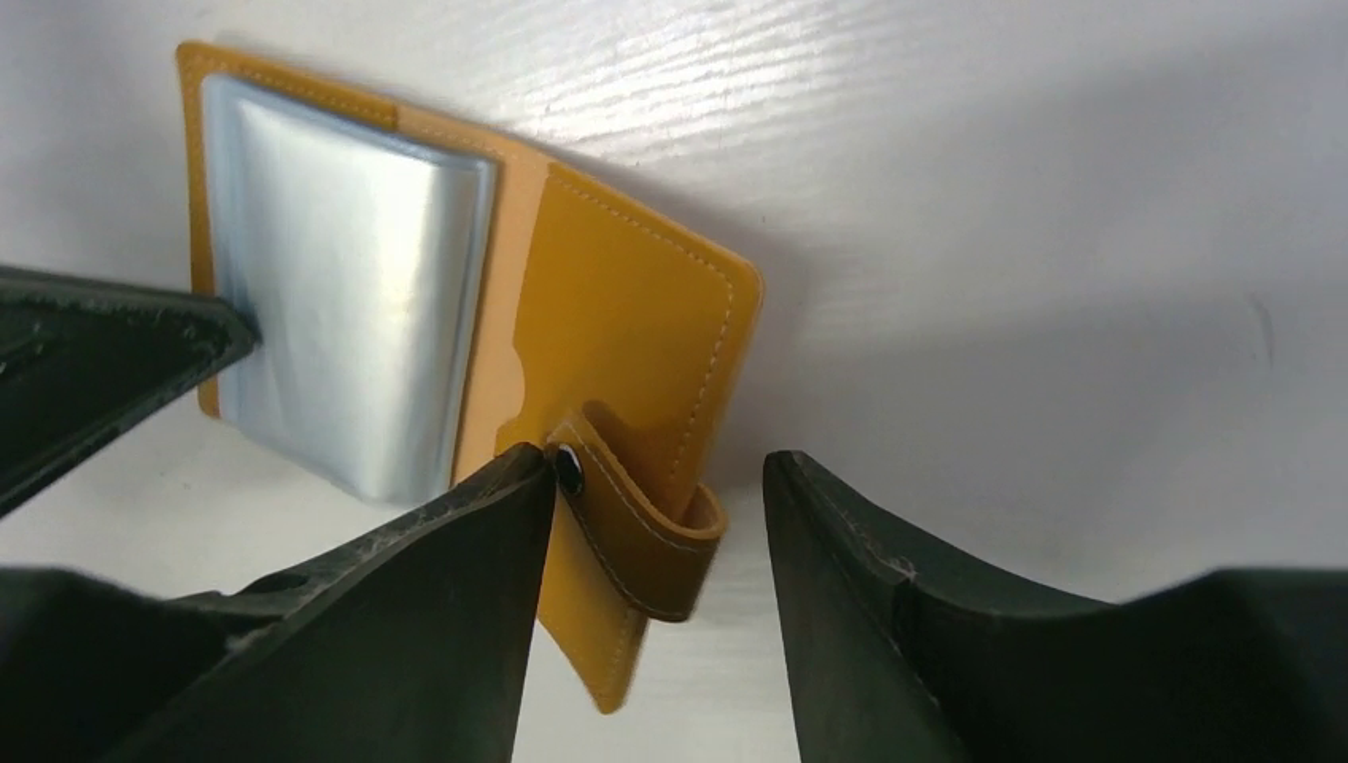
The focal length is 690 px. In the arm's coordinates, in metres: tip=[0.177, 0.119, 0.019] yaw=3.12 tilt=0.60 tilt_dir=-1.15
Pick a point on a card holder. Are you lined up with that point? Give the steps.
Card holder: at (620, 302)
Where the gripper would land if it went straight down: (657, 462)
Gap right in the picture: about -0.007 m
Gap up in the picture: about 0.035 m
Picture right, in the arm's axes = (cos(yaw), sin(yaw)) = (cos(3.12), sin(3.12)) = (-1.000, 0.022)
Picture up, in the arm's axes = (-sin(yaw), cos(yaw)) = (-0.022, -1.000)
Move = gap right * picture right + gap up * picture up = -0.007 * (-1.000, 0.022) + 0.035 * (-0.022, -1.000) = (0.006, -0.035) m
New position = tip + move = (0.177, 0.119) + (0.006, -0.035) = (0.183, 0.084) m
Length of the move = sqrt(0.006^2 + (-0.035)^2) = 0.036 m
Lined up (within 0.02 m)? 0.036 >= 0.02, so no
